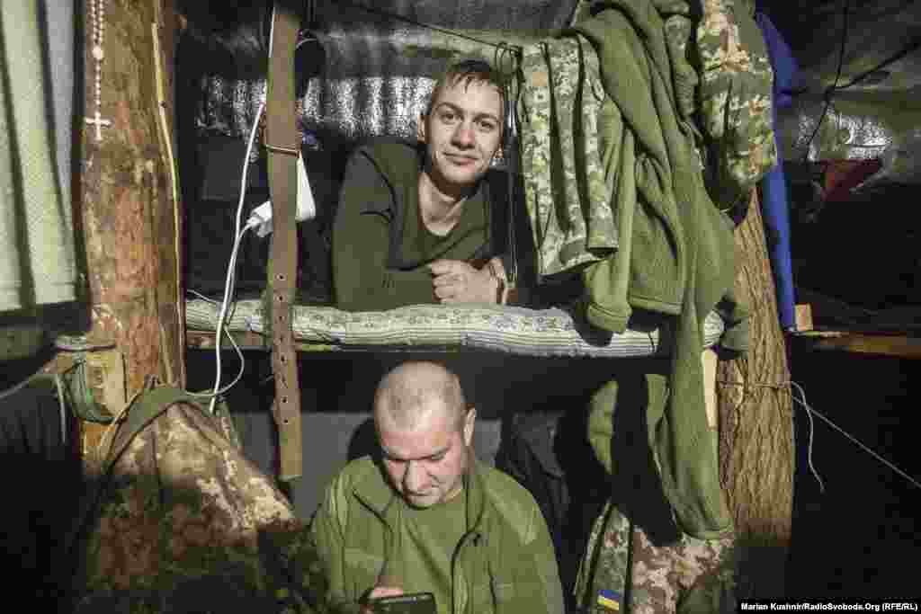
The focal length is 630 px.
Now find how far the young soldier on upper bunk near (430, 206) is from the wooden bunk post near (758, 423). Roughly is fine.

1.0 m

What is the depth value of the pixelated camouflage fabric near (567, 154)? Roughly is fine.

1.3 m

Which is closest to the camera between the wire cable near (233, 274) and the green sweater near (395, 231)?

The wire cable

Estimate the camera's range to the young soldier on upper bunk near (430, 206). Roughly is fine.

1.7 m

What's the front-to-back distance from pixel (705, 61) to the black cable near (509, 149), relative to the camera? Roughly is fine.

0.3 m

From the viewpoint of this shot, is the wooden bunk post near (758, 423) under 3 m away? Yes or no?

Yes

Give me the direct distance from the green sweater near (395, 231) to the pixelated camouflage fabric near (567, 154). Roughly is fine.

0.5 m

Compute the norm of the vector from the black cable near (509, 149) to pixel (907, 132). Roughly is fine.

1.2 m

